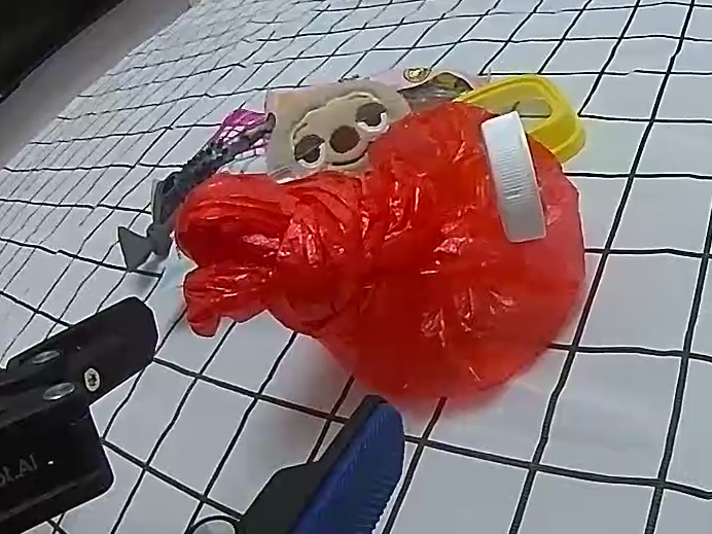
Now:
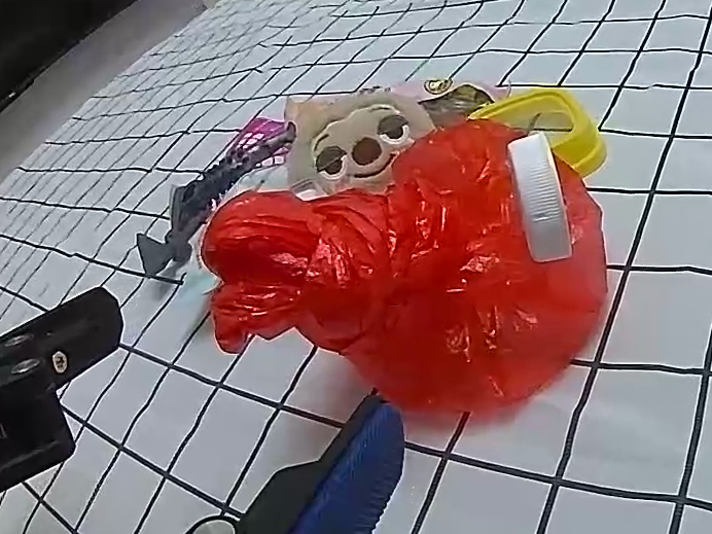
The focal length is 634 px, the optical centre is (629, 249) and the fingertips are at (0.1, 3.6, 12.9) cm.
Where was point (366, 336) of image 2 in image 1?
[339, 318]
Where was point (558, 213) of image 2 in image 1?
[531, 192]
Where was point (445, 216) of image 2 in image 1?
[418, 197]
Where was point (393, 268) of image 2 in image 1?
[365, 248]
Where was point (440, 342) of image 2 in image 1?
[415, 325]
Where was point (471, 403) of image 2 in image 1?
[448, 388]
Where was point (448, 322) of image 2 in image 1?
[422, 305]
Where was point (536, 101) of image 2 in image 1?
[516, 87]
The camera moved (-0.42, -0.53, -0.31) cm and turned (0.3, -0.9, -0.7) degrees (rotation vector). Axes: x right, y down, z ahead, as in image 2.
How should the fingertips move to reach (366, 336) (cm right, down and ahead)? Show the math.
Same point in image 1: (339, 318)
Lens distortion: large, but it mostly cancels out here
With the camera's turn undone = (339, 318) rotated by (-0.3, 0.9, 0.7) degrees = (350, 317)
Disparity in y = 317 − 336 = -19 px
Pixels from centre = 317 − 249 = 68 px
Depth = (focal length × move down − pixels from centre × move ahead) / disparity = (634 × (-0.53) − 68 × (-0.31)) / (-19) = (-336.02 − (-21.08)) / (-19) = -314.94 / (-19) = 16.6 cm
Right of the camera ≈ -7.4 cm
Down from the camera ≈ 2.5 cm
From the fingertips = (right, down, depth) − fingertips = (-7.4, 2.5, 16.6) − (0.1, 3.6, 12.9) = (-7.5, -1.1, 3.7) cm
Between the fingers? no
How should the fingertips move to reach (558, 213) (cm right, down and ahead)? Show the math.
Same point in image 1: (531, 192)
Lens distortion: small
With the camera's turn undone = (531, 192) rotated by (-0.3, 0.9, 0.7) degrees = (542, 194)
Disparity in y = 194 − 213 = -19 px
Pixels from centre = 194 − 249 = -55 px
Depth = (focal length × move down − pixels from centre × move ahead) / disparity = (634 × (-0.53) − (-55) × (-0.31)) / (-19) = (-336.02 − 17.05) / (-19) = -353.07 / (-19) = 18.6 cm
Right of the camera = (x − centre x) × depth / focal length = (558 − 629) × 18.6 / 634 = -2.1 cm
Down from the camera = (y − centre y) × depth / focal length = (213 − 249) × 18.6 / 634 = -1.1 cm
From the fingertips = (right, down, depth) − fingertips = (-2.1, -1.1, 18.6) − (0.1, 3.6, 12.9) = (-2.2, -4.7, 5.7) cm
Between the fingers? no
